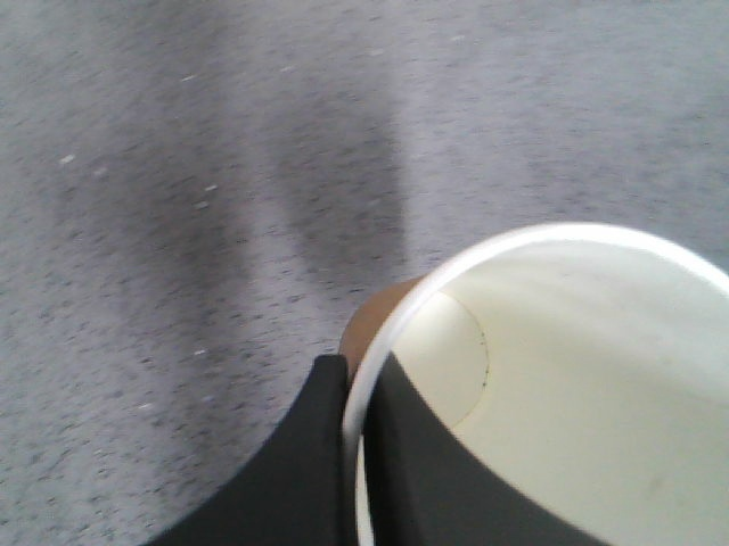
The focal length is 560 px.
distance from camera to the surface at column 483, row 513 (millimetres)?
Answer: Approximately 64 millimetres
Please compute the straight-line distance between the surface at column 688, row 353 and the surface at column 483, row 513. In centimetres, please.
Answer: Approximately 8.1 centimetres
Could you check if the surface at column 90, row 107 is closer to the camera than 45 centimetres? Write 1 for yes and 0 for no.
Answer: 1
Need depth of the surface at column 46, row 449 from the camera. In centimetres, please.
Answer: Approximately 26.6 centimetres
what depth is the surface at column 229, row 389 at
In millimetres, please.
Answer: Approximately 285 millimetres
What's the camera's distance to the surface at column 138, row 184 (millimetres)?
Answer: Approximately 300 millimetres
